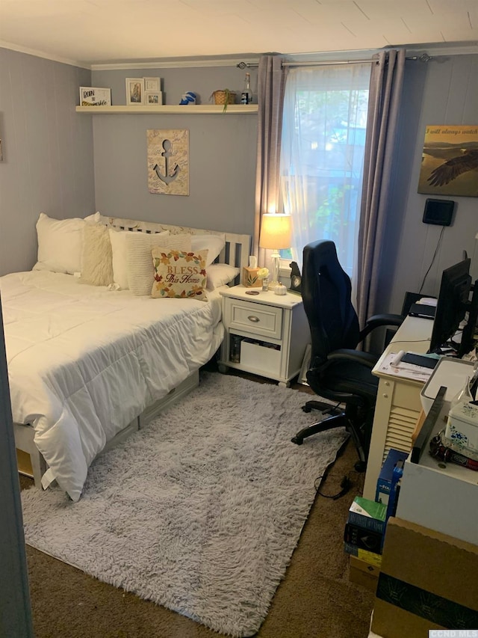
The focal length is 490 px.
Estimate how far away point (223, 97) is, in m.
3.588
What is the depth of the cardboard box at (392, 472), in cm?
170.0
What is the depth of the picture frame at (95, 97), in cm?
412.5
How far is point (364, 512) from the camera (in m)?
1.754
